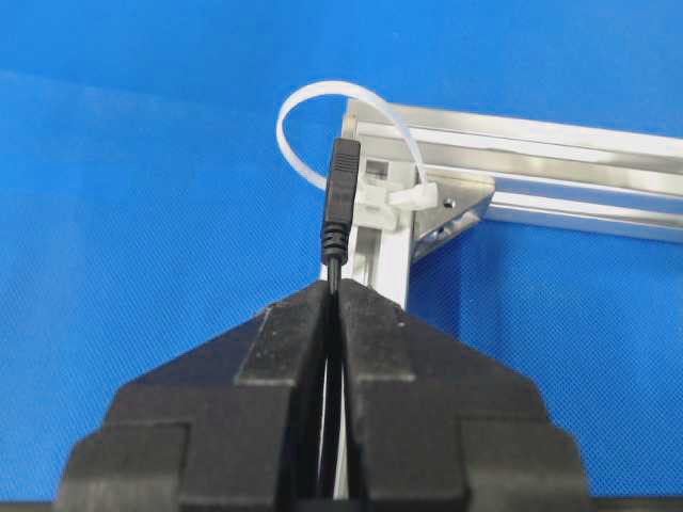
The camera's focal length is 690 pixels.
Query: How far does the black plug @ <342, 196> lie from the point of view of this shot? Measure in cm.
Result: It's roughly 15.5 centimetres from the lens.
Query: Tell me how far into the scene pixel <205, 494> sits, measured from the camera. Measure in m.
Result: Maybe 0.077 metres.
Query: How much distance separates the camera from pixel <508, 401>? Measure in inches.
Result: Looks like 3.5 inches.
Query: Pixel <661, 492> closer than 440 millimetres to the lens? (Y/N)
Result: Y
